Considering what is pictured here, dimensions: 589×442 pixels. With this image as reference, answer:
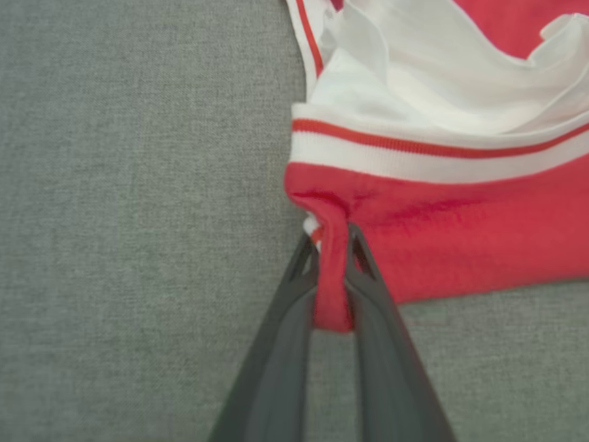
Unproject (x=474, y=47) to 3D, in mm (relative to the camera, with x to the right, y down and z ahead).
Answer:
(70, -68, 116)

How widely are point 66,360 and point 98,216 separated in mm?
51

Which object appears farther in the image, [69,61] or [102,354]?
[69,61]

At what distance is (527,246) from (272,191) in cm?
9.7

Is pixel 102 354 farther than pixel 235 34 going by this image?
No

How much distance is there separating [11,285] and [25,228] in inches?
0.82

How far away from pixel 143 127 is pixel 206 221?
5.0 centimetres

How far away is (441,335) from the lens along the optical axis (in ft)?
0.365

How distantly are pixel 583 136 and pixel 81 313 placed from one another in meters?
0.196

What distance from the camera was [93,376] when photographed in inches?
4.41

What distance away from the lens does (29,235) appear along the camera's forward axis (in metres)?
0.123

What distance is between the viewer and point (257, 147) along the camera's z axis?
0.131 metres

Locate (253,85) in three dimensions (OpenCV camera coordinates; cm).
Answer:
(-1.7, -5.9, 14.0)

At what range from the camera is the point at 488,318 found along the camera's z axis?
11.2cm

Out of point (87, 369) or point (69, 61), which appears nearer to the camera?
point (87, 369)

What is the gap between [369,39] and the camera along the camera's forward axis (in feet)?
0.375

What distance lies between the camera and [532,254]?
0.111 m

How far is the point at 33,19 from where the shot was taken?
16.0cm

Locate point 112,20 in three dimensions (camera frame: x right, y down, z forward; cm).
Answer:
(-8.8, -9.7, 15.6)

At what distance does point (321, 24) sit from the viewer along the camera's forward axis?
144 millimetres
